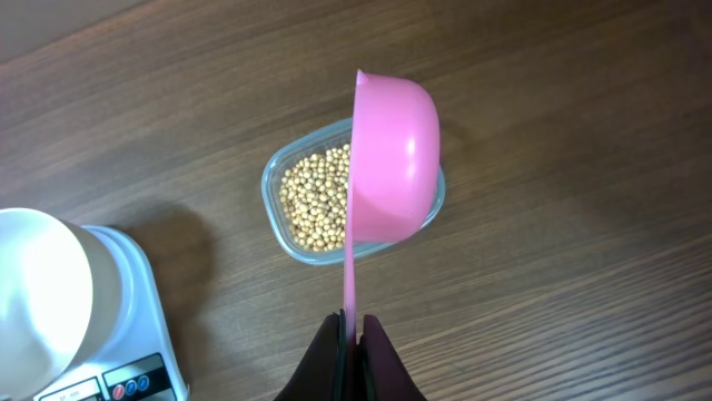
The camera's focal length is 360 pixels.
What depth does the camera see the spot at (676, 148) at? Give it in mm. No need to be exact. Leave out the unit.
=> 371
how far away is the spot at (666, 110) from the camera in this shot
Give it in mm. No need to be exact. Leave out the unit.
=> 379
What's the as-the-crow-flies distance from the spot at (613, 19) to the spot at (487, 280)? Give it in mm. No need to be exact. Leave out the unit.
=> 327
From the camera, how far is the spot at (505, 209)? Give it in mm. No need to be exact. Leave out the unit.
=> 379
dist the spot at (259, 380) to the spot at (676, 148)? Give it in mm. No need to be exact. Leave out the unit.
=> 497
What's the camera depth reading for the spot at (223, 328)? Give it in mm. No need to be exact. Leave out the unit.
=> 388
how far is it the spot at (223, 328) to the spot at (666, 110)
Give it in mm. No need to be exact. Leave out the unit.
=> 528
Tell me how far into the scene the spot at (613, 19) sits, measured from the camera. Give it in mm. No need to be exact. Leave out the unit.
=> 402
